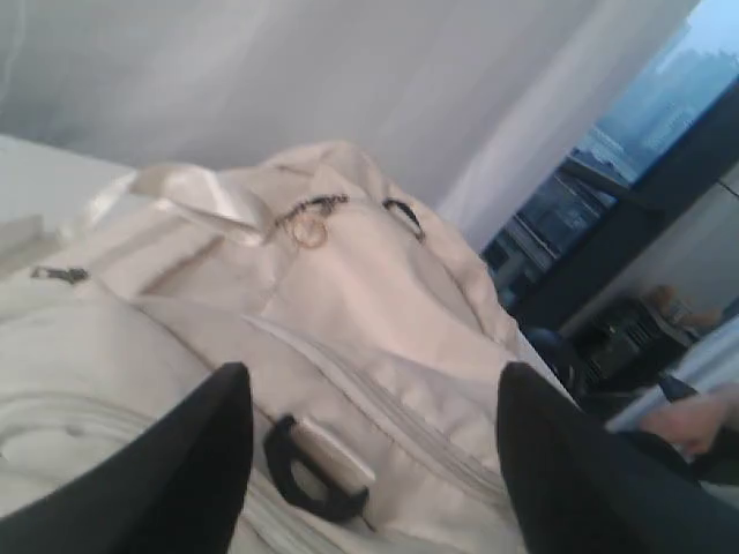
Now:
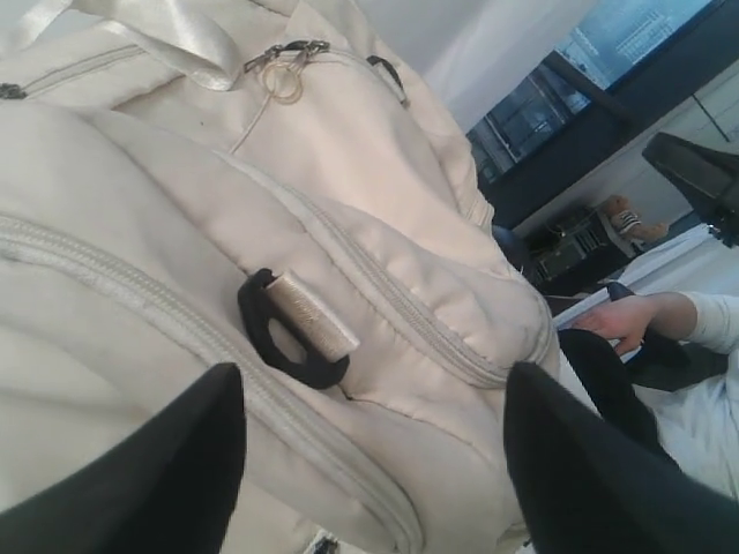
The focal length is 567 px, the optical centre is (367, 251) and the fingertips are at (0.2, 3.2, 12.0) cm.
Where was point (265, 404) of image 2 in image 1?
[287, 543]
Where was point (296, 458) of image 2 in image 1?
out of view
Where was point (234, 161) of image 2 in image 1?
[261, 322]
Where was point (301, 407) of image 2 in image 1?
[320, 542]
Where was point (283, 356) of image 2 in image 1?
[305, 494]
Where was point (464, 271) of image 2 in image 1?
[483, 392]
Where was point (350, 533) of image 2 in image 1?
out of view
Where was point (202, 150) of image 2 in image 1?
[234, 317]
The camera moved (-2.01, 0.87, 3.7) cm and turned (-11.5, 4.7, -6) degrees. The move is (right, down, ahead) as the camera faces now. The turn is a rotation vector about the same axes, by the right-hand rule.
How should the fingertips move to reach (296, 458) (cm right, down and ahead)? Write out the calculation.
Same point in image 1: out of view, so can't triangulate
Depth: about 17.1 cm
Right of the camera = (x - centre x) * depth / focal length = (296 - 367) * 17.1 / 567 = -2.1 cm
Down from the camera = (y - centre y) * depth / focal length = (458 - 251) * 17.1 / 567 = 6.2 cm
From the fingertips = (right, down, depth) - fingertips = (-2.1, 6.2, 17.1) - (0.2, 3.2, 12.0) = (-2.3, 3.0, 5.1) cm
Would closing now pinch that exact spot? no
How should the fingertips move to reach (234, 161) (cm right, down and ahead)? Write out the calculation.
Same point in image 1: (261, 322)
Lens distortion: small
Without the rotation = (261, 322) rotated by (11.5, -4.7, 6) degrees = (211, 194)
Shift in y = 194 - 161 = 33 px
Pixels from centre = 194 - 251 = -57 px
Depth = (focal length * move down - pixels from centre * move ahead) / shift = (567 * 0.87 - (-57) * 3.7) / 33 = (493.29 - (-210.9)) / 33 = 704.19 / 33 = 21.3 cm
Right of the camera = (x - centre x) * depth / focal length = (234 - 367) * 21.3 / 567 = -5.0 cm
Down from the camera = (y - centre y) * depth / focal length = (161 - 251) * 21.3 / 567 = -3.4 cm
From the fingertips = (right, down, depth) - fingertips = (-5.0, -3.4, 21.3) - (0.2, 3.2, 12.0) = (-5.2, -6.6, 9.3) cm
Would closing now pinch that exact spot? no
